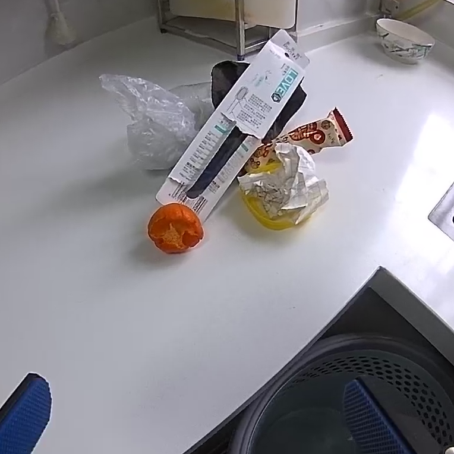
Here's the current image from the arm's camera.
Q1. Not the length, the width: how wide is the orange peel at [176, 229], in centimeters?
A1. About 4.4 cm.

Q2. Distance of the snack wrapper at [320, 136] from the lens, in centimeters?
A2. Approximately 32.6 cm.

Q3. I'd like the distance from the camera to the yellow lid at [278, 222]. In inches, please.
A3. Estimated at 12.6 in.

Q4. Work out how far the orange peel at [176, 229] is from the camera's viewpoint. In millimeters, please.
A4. I'd say 302 mm.

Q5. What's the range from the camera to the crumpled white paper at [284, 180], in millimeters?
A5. It's 303 mm away.

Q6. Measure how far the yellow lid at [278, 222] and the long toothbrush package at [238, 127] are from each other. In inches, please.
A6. Looks like 3.8 in.

